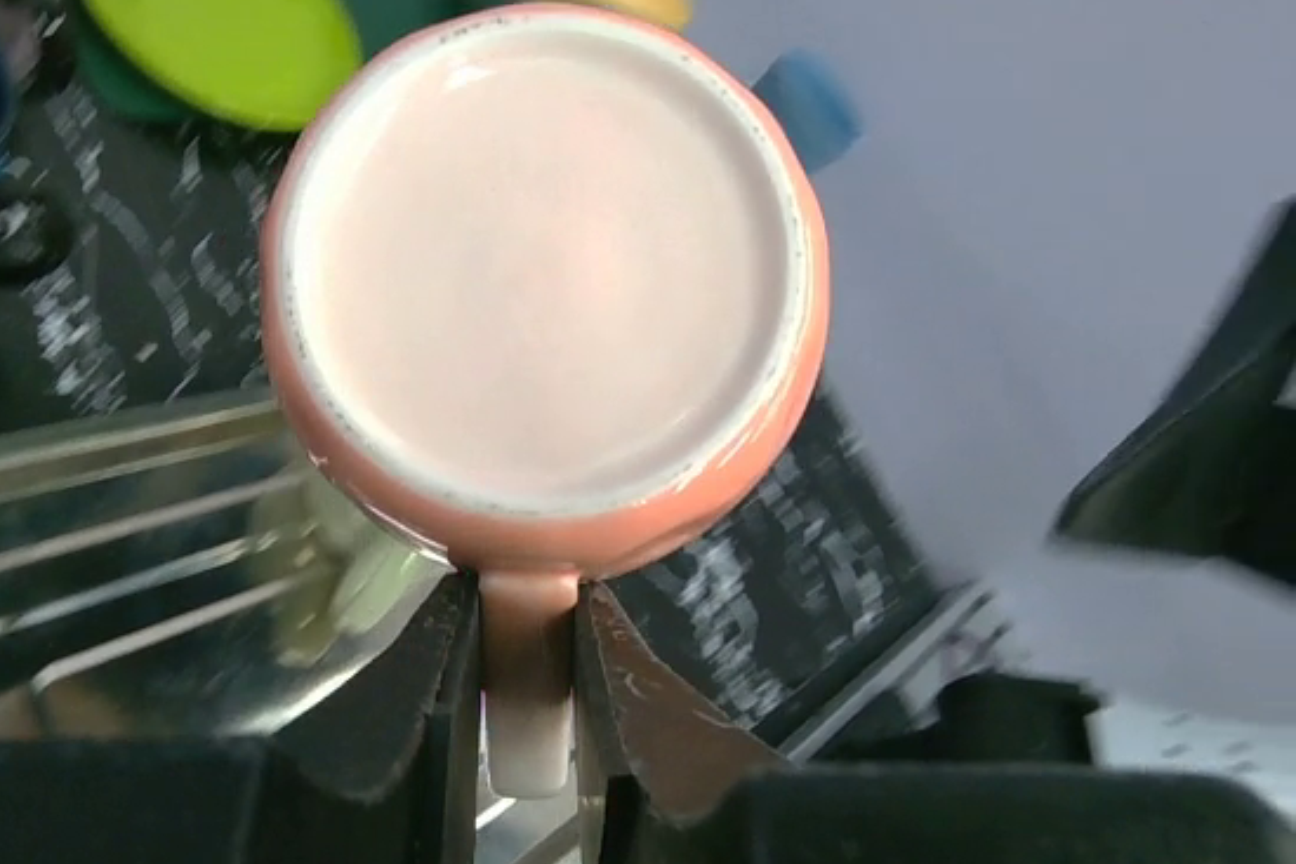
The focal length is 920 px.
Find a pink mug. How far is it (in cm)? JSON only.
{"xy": [545, 253], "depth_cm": 12.2}
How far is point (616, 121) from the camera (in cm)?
12.6
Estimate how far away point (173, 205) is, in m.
0.433
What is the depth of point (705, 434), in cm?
11.8
